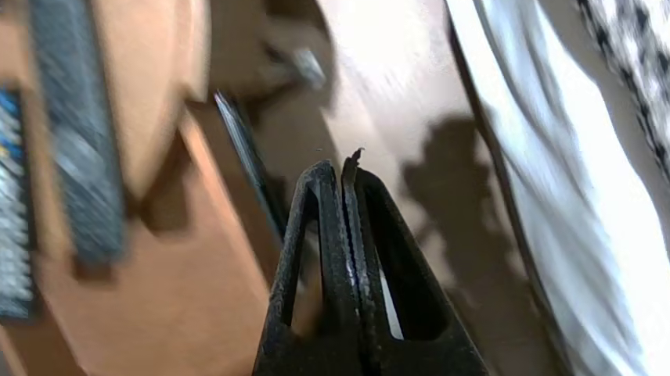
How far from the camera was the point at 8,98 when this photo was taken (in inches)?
13.40

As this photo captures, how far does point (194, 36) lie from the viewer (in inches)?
12.23

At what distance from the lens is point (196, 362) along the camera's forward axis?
49.3 centimetres

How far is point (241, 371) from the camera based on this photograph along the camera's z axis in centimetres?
48.3

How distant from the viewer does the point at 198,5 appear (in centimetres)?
30.8

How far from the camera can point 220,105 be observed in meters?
0.357
